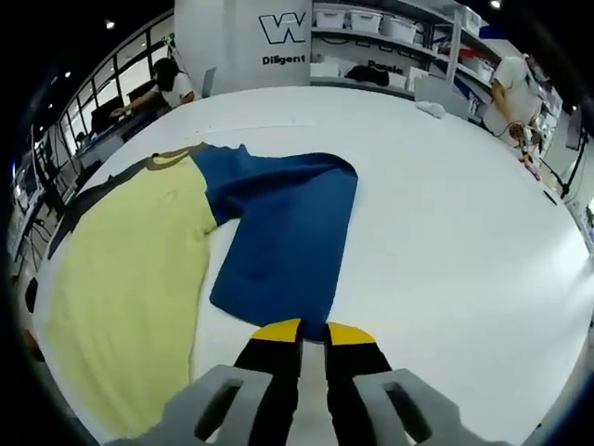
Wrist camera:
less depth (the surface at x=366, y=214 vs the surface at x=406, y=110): surface at x=366, y=214
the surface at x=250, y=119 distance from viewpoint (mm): 380
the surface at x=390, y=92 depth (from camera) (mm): 1705
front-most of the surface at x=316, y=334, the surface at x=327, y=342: surface at x=327, y=342
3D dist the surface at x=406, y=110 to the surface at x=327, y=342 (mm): 736
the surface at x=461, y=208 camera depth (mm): 198
